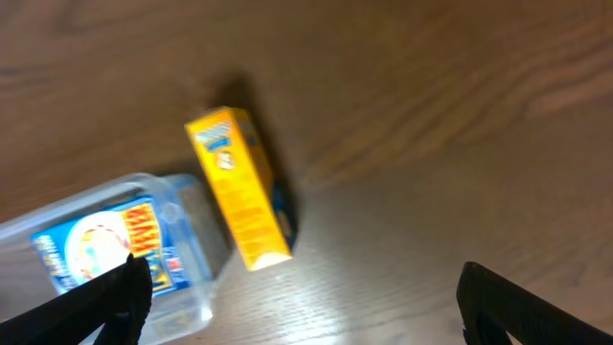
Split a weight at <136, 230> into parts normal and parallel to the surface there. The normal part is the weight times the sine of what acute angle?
90 degrees
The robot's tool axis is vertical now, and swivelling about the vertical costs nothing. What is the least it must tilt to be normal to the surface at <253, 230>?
1 degree
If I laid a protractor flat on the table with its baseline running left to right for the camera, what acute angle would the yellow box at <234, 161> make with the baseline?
68 degrees
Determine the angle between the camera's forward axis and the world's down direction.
8 degrees
